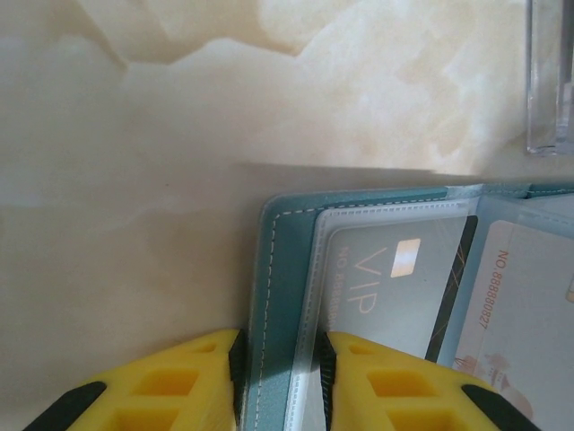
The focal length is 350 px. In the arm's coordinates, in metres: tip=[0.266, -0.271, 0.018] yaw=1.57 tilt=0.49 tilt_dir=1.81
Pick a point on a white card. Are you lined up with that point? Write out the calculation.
White card: pixel (529, 324)
Where the gripper would land: (284, 347)
Error right in the image: about 0.061 m
Error up in the image: about 0.005 m
Image right, in the arm's axes = (cos(yaw), sin(yaw)) = (cos(1.57), sin(1.57)) = (0.001, 1.000)
Image up, in the arm's axes = (-sin(yaw), cos(yaw)) = (-1.000, 0.001)
Move = error right * image right + error up * image up = 0.061 * (0.001, 1.000) + 0.005 * (-1.000, 0.001) = (-0.005, 0.061) m
New position = tip + move = (0.266, -0.271) + (-0.005, 0.061) = (0.261, -0.210) m
Distance to move = sqrt((-0.005)^2 + 0.061^2) = 0.061 m
Lined up (within 0.02 m)? 0.061 >= 0.02, so no
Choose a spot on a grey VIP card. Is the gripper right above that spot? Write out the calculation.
Grey VIP card: pixel (395, 287)
Where the gripper would land: (284, 347)
Error right in the image: about 0.031 m
Error up in the image: about 0.013 m
Image right, in the arm's axes = (cos(yaw), sin(yaw)) = (cos(1.57), sin(1.57)) = (0.001, 1.000)
Image up, in the arm's axes = (-sin(yaw), cos(yaw)) = (-1.000, 0.001)
Move = error right * image right + error up * image up = 0.031 * (0.001, 1.000) + 0.013 * (-1.000, 0.001) = (-0.013, 0.031) m
New position = tip + move = (0.266, -0.271) + (-0.013, 0.031) = (0.253, -0.240) m
Distance to move = sqrt((-0.013)^2 + 0.031^2) = 0.034 m
Lined up (within 0.02 m)? 0.034 >= 0.02, so no
